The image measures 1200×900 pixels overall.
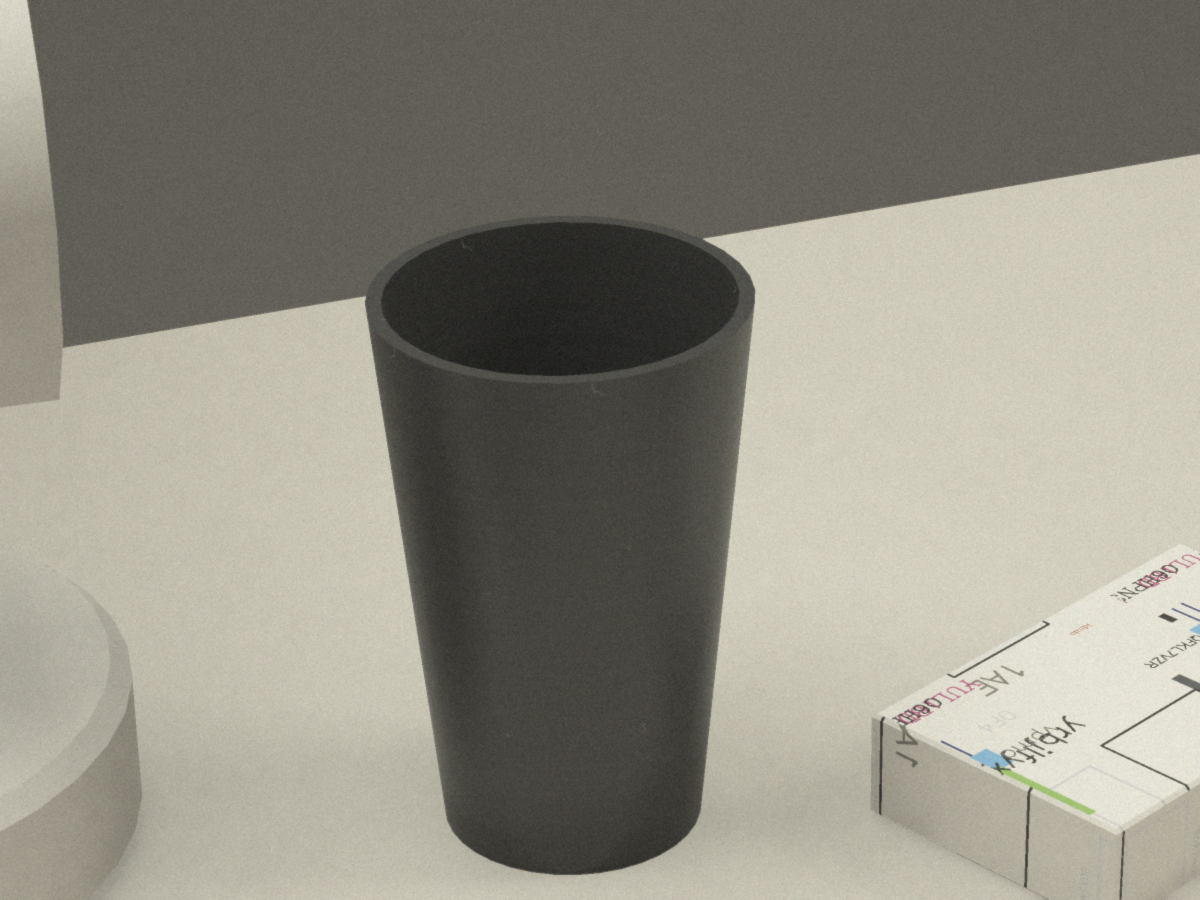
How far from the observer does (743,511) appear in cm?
92.5

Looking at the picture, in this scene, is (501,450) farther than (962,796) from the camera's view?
No

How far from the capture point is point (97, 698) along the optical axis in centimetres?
78.9

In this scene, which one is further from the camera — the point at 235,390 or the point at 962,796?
the point at 235,390

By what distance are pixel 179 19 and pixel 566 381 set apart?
9.901 ft

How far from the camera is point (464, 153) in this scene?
342.2 centimetres

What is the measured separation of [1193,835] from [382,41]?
291.5 cm

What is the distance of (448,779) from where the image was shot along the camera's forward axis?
0.80 meters

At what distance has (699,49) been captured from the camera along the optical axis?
11.866 feet

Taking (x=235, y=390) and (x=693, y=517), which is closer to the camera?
(x=693, y=517)

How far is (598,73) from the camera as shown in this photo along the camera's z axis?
3572 millimetres

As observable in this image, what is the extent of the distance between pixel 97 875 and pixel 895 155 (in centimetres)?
265.8

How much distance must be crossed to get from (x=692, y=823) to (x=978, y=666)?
6.5cm

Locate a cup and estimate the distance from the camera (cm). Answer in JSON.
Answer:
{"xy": [566, 521], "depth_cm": 74.9}

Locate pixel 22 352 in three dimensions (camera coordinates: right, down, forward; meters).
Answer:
(-0.102, -0.017, 0.727)

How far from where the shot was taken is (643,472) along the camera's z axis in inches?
29.44

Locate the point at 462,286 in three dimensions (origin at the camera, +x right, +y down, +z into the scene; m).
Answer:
(-0.027, -0.032, 0.793)

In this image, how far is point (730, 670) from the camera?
86.2 cm
